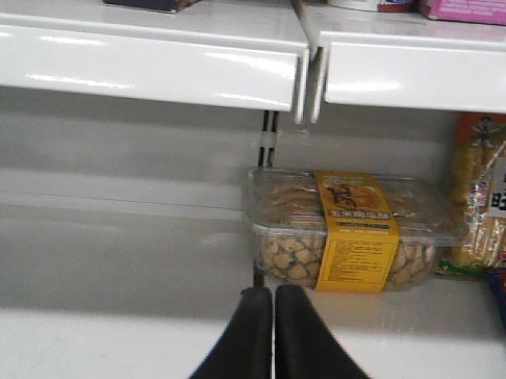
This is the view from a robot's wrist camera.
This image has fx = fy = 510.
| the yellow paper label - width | 7.5 cm. |
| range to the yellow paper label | 52.6 cm. |
